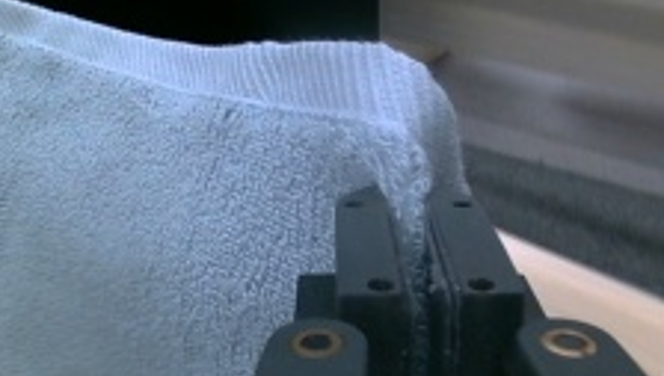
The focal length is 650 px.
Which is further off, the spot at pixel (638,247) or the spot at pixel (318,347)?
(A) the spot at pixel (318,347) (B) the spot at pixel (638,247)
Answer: B
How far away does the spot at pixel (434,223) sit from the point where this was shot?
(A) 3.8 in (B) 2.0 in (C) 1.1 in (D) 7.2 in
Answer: A
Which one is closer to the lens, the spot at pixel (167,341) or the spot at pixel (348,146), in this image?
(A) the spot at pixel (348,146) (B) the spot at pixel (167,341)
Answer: A
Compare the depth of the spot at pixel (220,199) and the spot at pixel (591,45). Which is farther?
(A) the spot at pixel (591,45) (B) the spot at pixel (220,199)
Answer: A
